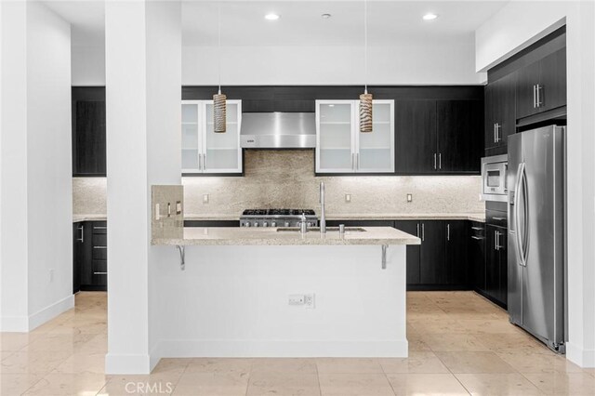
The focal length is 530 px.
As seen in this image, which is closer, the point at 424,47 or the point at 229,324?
the point at 229,324

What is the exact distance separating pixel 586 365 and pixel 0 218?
186 inches

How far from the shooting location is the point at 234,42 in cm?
608

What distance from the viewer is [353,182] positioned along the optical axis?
6.71 metres

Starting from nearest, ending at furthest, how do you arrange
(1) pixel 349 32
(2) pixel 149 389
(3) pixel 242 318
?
(2) pixel 149 389 < (3) pixel 242 318 < (1) pixel 349 32

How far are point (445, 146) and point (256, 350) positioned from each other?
3717 millimetres

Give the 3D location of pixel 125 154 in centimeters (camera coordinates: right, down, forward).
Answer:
(-113, -28, 345)

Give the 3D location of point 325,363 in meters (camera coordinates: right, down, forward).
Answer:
(0.20, 1.15, 3.67)

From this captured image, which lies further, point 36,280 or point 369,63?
point 369,63

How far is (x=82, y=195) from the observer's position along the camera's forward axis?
6.78 meters

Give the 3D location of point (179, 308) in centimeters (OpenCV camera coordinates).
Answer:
(-85, 80, 383)

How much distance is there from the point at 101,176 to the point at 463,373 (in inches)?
187

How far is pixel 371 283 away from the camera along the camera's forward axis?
380 centimetres

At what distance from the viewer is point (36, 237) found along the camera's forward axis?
4691 mm

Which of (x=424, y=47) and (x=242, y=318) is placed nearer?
(x=242, y=318)

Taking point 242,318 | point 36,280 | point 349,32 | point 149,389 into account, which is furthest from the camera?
point 349,32

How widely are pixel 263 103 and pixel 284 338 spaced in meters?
3.30

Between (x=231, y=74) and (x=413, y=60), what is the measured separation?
2.18m

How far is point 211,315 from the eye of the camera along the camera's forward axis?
383cm

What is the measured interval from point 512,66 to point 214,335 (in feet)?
12.1

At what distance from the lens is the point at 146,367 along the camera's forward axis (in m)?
3.46

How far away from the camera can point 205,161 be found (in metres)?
6.28

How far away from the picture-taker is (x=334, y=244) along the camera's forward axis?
11.5ft
